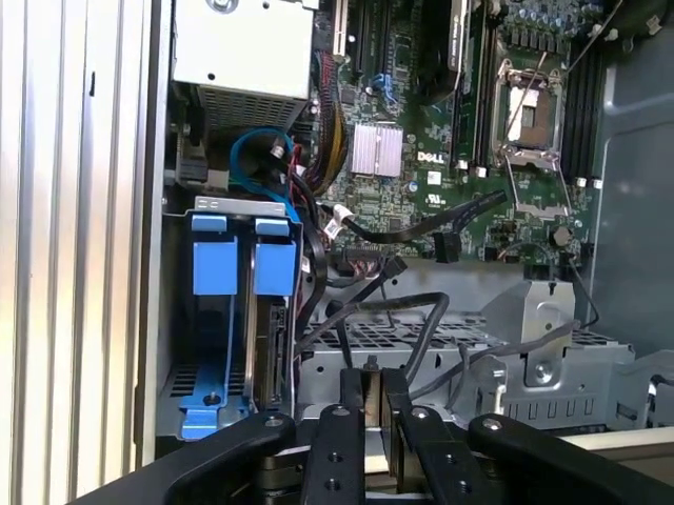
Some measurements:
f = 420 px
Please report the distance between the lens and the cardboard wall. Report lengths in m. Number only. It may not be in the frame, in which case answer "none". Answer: none
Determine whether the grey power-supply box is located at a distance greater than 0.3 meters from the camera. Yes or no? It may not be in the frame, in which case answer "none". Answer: No
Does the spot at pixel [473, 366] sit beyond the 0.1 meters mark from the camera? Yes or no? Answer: Yes
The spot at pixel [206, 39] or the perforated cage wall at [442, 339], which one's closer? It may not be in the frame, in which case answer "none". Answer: spot at pixel [206, 39]
